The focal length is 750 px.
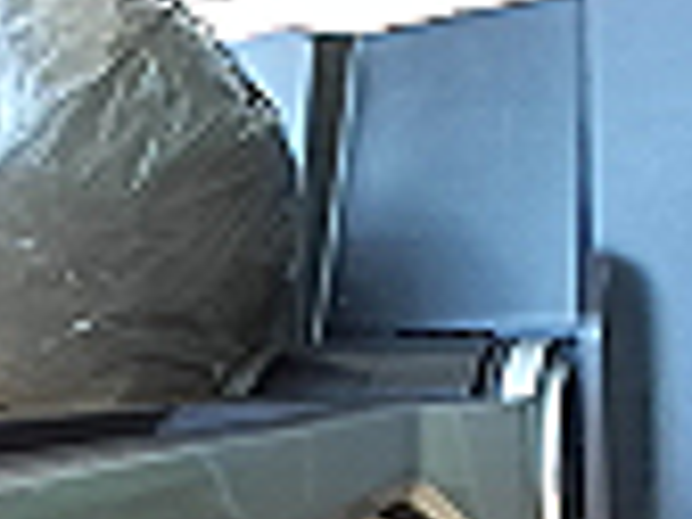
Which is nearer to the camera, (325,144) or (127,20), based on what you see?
(127,20)

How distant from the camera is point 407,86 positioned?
579 mm

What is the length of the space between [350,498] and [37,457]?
0.309ft

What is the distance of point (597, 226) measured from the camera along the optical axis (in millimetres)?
422

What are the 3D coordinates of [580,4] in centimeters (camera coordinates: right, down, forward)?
(16.2, -17.6, 51.1)

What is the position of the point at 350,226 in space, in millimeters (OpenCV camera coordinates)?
(4, -24, 554)

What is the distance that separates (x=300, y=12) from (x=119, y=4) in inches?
22.06

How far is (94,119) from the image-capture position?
299mm

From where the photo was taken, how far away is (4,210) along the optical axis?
28.3 cm

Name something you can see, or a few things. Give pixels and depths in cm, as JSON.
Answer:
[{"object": "bag", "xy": [4, 144], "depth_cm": 28.3}]

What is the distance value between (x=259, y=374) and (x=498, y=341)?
0.423 feet

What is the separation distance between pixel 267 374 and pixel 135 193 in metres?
0.127

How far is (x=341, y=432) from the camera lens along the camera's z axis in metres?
0.210

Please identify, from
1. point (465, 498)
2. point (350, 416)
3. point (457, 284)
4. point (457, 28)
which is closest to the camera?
point (350, 416)

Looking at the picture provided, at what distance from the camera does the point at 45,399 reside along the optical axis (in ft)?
1.006

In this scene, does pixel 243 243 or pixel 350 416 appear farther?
pixel 243 243

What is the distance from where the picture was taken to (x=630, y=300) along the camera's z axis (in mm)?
394

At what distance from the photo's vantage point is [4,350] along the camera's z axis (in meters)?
0.290
